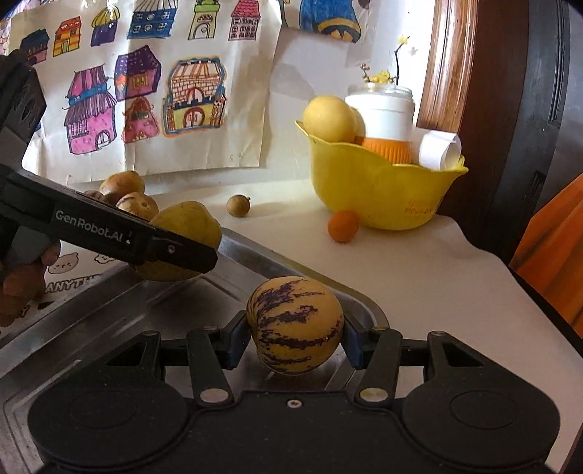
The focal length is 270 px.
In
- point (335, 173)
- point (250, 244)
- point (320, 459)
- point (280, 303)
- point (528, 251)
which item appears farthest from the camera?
point (528, 251)

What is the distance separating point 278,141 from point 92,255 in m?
0.287

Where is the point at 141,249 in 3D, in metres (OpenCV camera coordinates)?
(-0.069, -0.001, 0.110)

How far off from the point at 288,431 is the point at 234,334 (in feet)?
0.201

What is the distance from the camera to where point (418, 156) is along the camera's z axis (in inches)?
11.47

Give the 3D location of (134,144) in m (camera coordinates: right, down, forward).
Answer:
(-0.200, -0.133, 0.279)

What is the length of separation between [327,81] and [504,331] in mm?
386

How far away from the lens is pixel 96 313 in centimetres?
16.6

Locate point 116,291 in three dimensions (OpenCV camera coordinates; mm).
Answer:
(-143, 33, 185)

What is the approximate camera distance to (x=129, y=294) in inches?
7.42

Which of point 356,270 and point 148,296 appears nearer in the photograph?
point 148,296

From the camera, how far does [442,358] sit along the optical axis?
0.227ft

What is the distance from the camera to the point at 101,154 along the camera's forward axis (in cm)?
26.5

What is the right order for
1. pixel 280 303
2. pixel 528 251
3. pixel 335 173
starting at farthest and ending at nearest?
pixel 528 251 > pixel 335 173 > pixel 280 303

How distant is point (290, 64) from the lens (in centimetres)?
31.0

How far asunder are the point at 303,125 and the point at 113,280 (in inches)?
10.08

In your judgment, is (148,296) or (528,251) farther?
(528,251)

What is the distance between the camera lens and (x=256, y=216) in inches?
12.27

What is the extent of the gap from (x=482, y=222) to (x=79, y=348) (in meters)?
0.660

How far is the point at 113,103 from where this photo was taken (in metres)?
0.238

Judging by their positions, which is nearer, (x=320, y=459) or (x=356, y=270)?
(x=320, y=459)

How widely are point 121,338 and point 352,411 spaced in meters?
0.173

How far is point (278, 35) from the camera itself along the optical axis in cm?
27.6
